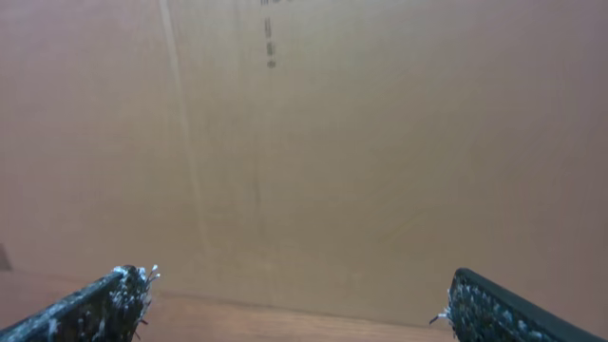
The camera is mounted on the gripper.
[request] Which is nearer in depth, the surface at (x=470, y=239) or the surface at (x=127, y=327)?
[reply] The nearer one is the surface at (x=127, y=327).
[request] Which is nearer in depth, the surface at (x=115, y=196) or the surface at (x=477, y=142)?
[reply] The nearer one is the surface at (x=477, y=142).
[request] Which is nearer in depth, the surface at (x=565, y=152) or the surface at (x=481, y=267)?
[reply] The nearer one is the surface at (x=565, y=152).
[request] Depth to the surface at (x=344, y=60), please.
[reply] That's 48.3 centimetres.
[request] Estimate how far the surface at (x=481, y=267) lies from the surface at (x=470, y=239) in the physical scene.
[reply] Just about 5.7 centimetres.
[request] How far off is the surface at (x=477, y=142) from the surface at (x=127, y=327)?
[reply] approx 50.6 centimetres
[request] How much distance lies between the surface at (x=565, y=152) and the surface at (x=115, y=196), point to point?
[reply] Close to 85.8 centimetres.
